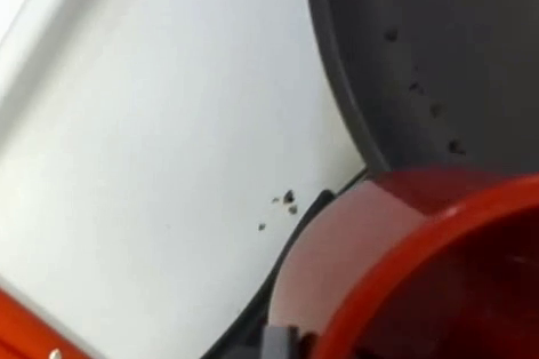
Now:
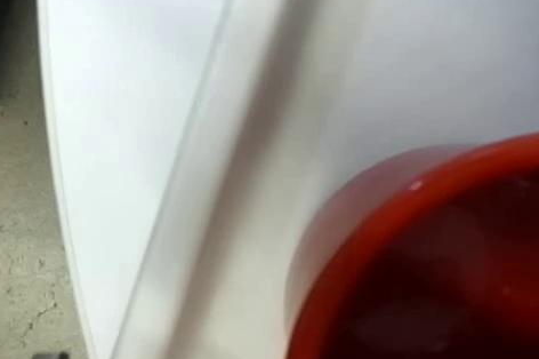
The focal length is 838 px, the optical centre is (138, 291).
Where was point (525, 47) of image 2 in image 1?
[218, 38]
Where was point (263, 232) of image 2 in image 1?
[44, 107]
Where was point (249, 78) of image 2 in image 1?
[51, 4]
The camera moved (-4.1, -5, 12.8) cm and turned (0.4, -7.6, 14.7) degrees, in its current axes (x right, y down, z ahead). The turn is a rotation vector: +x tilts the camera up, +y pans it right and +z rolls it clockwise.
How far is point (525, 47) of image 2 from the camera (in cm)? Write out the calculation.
Match in image 1: (218, 38)
Lens distortion: small
Corrected for the turn = (218, 38) rotated by (-0.4, 7.6, -14.7) degrees = (263, 14)
Disparity in x = 263 - 525 = -262 px
Pixels from centre = 263 - 138 = 125 px
Depth = (focal length * move right - pixels from centre * move ahead) / disparity = (838 * (-4.1) - 125 * 12.8) / (-262) = (-3435.8 - 1600) / (-262) = -5035.8 / (-262) = 19.2 cm
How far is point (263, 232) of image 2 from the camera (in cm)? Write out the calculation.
Match in image 1: (44, 107)
Lens distortion: small
Corrected for the turn = (44, 107) rotated by (-0.4, 7.6, -14.7) degrees = (112, 130)
Disparity in x = 112 - 263 = -151 px
Pixels from centre = 112 - 138 = -26 px
Depth = (focal length * move right - pixels from centre * move ahead) / disparity = (838 * (-4.1) - (-26) * 12.8) / (-151) = (-3435.8 - (-332.8)) / (-151) = -3103 / (-151) = 20.5 cm
